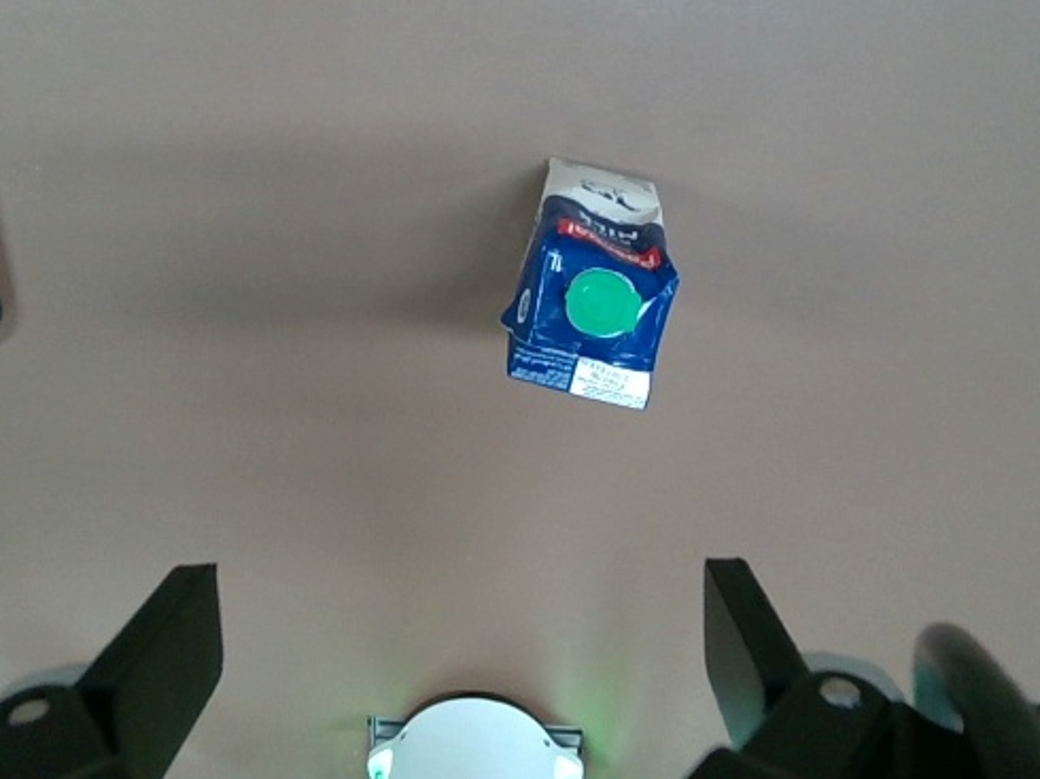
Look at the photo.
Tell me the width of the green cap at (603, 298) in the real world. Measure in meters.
About 0.03 meters.
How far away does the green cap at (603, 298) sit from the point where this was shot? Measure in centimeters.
About 39 centimeters.
